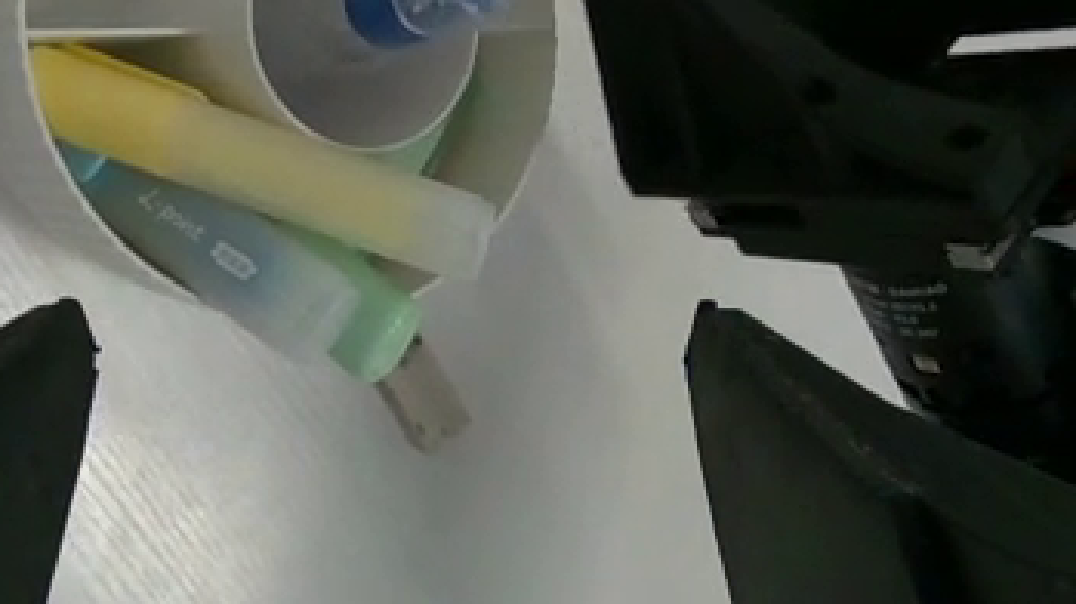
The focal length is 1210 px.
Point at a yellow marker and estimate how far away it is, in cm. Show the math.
Pixel: (115, 109)
Opposite edges: (34, 79), (481, 248)
Apparent size = √((481 - 34)² + (248 - 79)²) = 478 px
Real size ≈ 10.8 cm
Depth = focal length × real size / apparent size = 1210 × 10.8 / 478 = 27.3 cm
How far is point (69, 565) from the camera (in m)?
0.361
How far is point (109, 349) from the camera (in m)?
0.367
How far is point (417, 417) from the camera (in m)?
0.415
